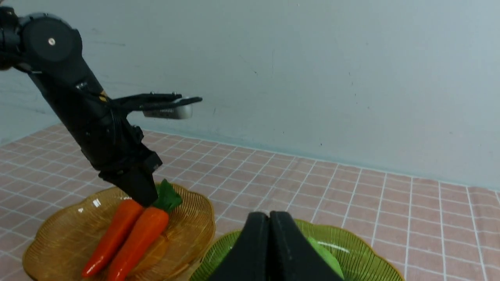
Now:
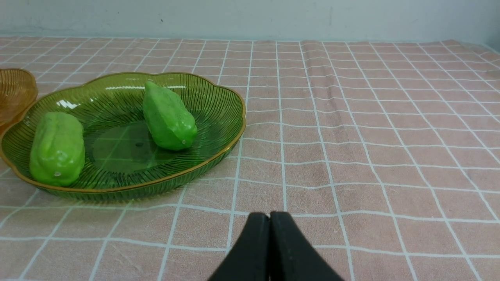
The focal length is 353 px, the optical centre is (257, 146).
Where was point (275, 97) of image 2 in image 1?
[440, 272]
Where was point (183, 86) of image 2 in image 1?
[341, 248]
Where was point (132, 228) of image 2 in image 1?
out of view
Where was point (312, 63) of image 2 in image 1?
[485, 226]
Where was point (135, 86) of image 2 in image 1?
hidden
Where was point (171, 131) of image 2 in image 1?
out of view
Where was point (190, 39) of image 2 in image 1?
[346, 165]
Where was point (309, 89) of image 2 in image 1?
[482, 268]
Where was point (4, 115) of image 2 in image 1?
[183, 239]
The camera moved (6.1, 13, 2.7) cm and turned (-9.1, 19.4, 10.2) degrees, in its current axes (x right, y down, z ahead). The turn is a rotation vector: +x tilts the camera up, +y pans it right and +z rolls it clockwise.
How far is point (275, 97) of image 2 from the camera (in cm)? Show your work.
Match in image 1: (440, 272)
Lens distortion: small
Corrected for the turn = (440, 272) rotated by (9.1, -19.4, -10.2) degrees = (315, 182)
Shift in y = 182 − 97 = 85 px
Pixels from centre = 182 − 146 = 36 px
Depth = (focal length × move down − pixels from centre × move ahead) ÷ shift = (353 × 13 − 36 × 2.7) ÷ 85 = (4589 − 97.2) ÷ 85 = 4491.8 ÷ 85 = 52.8 cm
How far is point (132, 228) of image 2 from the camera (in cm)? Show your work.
Match in image 1: out of view, so can't triangulate
Estimated depth ≈ 31.3 cm
